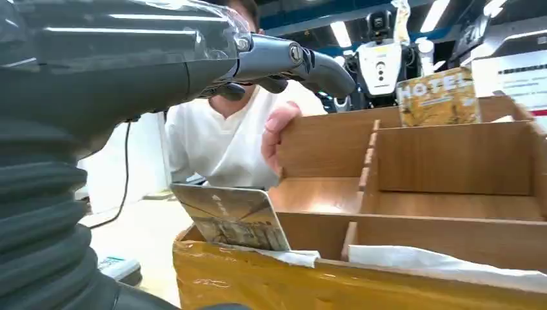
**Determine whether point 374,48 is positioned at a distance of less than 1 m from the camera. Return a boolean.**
False

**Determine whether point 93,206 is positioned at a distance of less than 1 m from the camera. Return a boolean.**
True

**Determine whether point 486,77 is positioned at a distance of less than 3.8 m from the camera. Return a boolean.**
False

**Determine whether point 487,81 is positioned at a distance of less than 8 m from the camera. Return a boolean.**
True

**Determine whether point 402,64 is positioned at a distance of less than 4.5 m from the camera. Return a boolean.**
True

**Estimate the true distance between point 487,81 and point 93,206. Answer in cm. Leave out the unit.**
754.4

